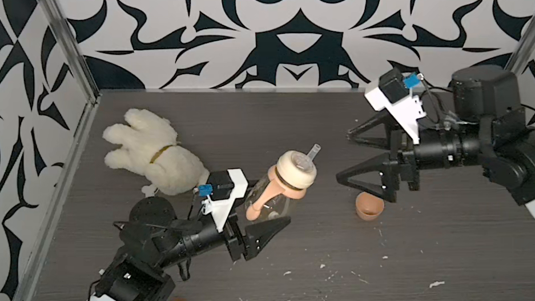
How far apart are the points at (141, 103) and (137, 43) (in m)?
0.190
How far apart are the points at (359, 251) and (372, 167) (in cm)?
45.9
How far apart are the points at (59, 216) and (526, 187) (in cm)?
97.1
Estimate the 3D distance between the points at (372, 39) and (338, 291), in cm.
65.1
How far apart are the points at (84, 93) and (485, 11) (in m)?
1.104
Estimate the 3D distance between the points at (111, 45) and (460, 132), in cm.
93.8
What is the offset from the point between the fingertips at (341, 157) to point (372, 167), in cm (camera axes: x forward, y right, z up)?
-7.5, 2.7, -0.9
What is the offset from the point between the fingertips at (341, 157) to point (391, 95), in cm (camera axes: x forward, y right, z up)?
-7.9, 4.9, 8.0
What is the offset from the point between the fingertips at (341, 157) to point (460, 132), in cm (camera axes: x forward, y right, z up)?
-6.5, 13.9, 3.4
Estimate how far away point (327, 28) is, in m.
1.138
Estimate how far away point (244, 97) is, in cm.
126.7
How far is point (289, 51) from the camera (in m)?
1.168
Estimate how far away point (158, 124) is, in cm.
105.2
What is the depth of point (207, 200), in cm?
58.5
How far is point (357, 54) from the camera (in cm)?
118.7
